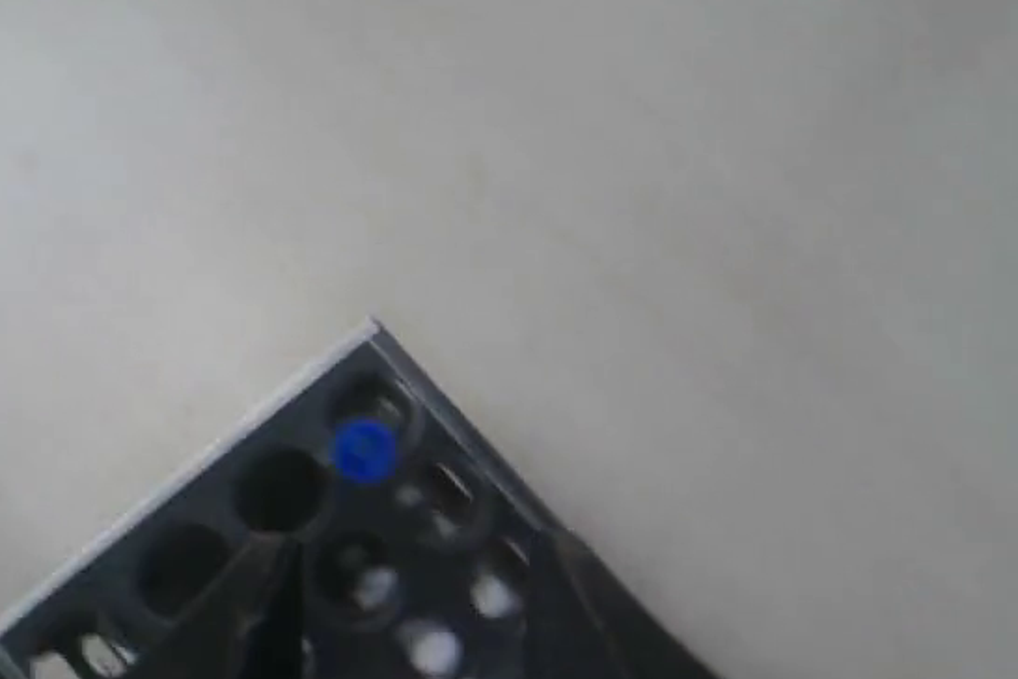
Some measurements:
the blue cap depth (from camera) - 0.167 m
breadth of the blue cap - 0.012 m
